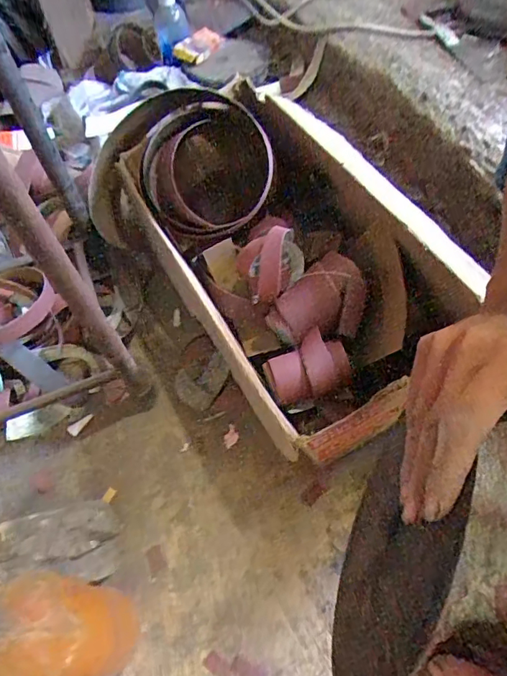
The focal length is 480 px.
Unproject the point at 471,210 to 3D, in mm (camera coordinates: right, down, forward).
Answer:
(335, -195, 741)

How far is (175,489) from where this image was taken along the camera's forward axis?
590mm

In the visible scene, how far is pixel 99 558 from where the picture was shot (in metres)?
0.534

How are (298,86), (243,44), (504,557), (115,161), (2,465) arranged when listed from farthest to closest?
(243,44) > (298,86) > (115,161) > (2,465) > (504,557)

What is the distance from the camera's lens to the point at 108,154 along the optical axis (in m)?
0.682

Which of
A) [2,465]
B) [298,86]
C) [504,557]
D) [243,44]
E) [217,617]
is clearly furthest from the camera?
[243,44]

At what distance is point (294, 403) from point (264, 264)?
0.172 meters

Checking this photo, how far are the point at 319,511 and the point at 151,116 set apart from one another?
1.913ft

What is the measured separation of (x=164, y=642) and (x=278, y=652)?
0.119 metres

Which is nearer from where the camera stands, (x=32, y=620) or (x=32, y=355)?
(x=32, y=620)

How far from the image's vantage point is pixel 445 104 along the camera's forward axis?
810 millimetres

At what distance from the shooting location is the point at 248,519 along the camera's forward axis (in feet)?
1.852

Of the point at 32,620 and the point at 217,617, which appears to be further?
the point at 217,617

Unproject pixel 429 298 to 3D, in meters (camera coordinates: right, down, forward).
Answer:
(0.199, -0.045, 0.547)

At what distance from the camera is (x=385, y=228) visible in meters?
0.573

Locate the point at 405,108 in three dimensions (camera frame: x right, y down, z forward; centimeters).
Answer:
(26.1, -39.4, 83.0)

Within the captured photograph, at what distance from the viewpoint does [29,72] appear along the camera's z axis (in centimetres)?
80.9

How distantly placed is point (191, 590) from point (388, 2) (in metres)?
1.276

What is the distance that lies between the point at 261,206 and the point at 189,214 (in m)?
0.097

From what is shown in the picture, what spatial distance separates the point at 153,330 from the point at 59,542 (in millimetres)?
297

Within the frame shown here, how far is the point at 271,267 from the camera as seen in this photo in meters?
0.593

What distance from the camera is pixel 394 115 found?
0.846 metres

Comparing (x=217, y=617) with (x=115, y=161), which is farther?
(x=115, y=161)
